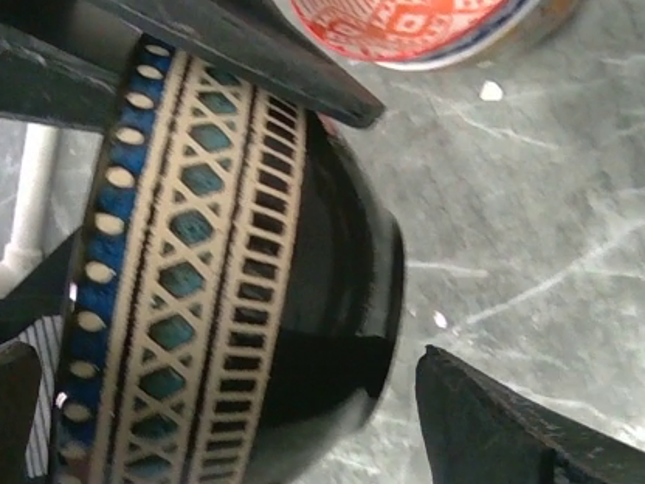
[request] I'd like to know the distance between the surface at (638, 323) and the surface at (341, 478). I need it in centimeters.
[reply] ~17.5 centimeters.
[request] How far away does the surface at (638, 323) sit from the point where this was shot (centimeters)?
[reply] ~26.8 centimeters.
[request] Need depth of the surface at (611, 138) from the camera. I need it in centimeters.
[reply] ~27.7 centimeters.
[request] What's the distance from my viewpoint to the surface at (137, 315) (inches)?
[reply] ~3.8 inches.
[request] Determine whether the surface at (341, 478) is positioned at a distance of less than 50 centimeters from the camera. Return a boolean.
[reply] True
